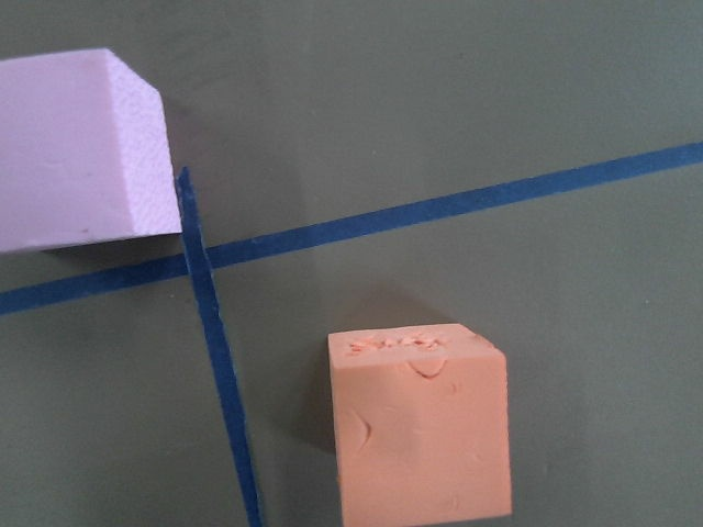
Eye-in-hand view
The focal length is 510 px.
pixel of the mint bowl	no mint bowl visible
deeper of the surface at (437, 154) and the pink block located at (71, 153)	the surface at (437, 154)
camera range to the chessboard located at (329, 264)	not in frame
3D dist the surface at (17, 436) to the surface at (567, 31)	306 millimetres
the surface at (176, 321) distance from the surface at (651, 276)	223 millimetres
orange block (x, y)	(423, 434)
